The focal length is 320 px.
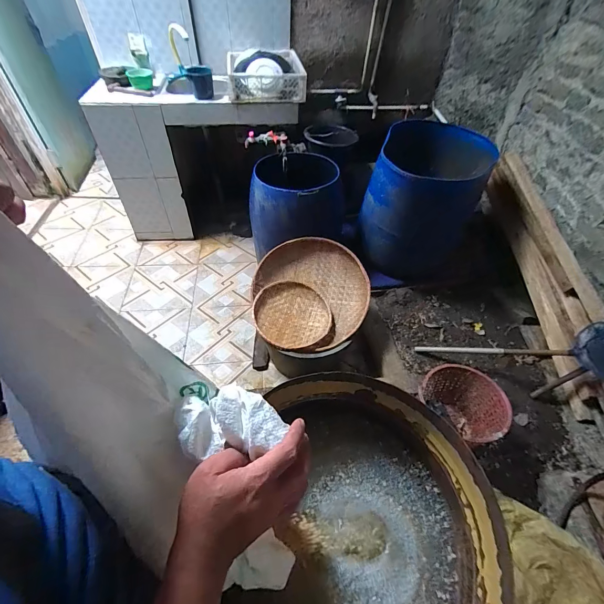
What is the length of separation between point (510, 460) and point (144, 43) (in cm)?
265.8

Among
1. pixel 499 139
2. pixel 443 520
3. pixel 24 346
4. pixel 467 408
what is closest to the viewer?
pixel 24 346

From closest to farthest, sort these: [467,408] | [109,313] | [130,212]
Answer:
[109,313]
[467,408]
[130,212]

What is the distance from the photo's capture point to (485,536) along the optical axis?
642 mm

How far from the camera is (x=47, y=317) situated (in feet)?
0.82

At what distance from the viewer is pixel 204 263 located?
2189 mm

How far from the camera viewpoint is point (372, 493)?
812 mm

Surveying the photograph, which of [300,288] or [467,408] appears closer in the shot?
[467,408]

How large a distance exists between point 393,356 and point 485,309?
60.2 cm

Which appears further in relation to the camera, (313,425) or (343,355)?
(343,355)

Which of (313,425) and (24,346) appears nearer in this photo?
(24,346)

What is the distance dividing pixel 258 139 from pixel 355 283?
0.99 m

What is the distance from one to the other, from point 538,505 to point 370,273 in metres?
1.20

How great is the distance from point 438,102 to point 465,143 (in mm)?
769

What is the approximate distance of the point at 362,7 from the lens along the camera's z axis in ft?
6.00

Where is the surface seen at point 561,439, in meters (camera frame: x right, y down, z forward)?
(1.050, 0.557, 1.306)

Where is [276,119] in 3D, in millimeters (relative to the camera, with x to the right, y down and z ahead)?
(-145, -1016, 1799)

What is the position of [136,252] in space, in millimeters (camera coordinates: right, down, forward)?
(-1147, -340, 2236)

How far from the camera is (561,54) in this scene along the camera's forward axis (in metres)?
1.46

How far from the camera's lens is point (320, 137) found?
65.32 inches

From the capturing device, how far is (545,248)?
1508 millimetres

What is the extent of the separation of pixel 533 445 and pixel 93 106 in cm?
256.6

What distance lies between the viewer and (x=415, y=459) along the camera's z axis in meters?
0.88
